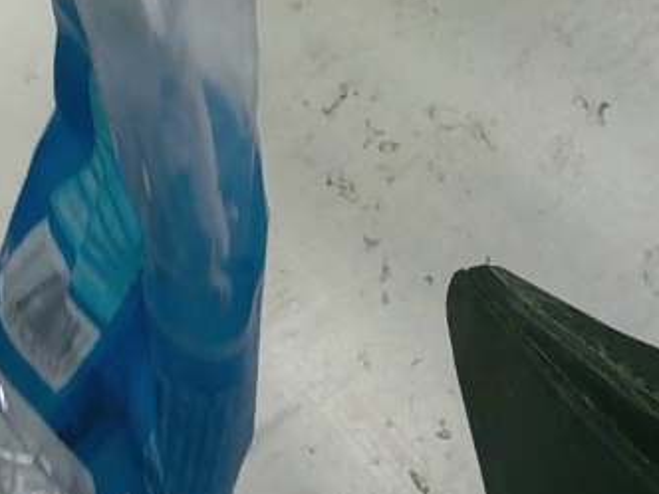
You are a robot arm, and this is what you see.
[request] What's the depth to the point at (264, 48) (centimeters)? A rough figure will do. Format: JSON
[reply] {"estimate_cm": 48}
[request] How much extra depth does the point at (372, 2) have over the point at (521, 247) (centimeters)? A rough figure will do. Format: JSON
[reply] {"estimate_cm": 7}
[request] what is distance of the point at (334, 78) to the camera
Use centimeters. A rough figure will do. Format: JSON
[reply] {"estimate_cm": 47}
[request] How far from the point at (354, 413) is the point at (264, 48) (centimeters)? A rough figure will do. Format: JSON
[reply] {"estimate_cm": 21}
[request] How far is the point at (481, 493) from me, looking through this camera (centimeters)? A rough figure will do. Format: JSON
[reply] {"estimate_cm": 37}
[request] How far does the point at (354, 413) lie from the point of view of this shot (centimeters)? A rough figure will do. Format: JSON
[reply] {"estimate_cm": 39}
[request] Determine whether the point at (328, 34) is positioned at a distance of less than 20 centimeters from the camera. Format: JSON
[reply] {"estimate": false}
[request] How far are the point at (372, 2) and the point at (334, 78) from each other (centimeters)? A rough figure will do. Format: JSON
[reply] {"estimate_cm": 6}
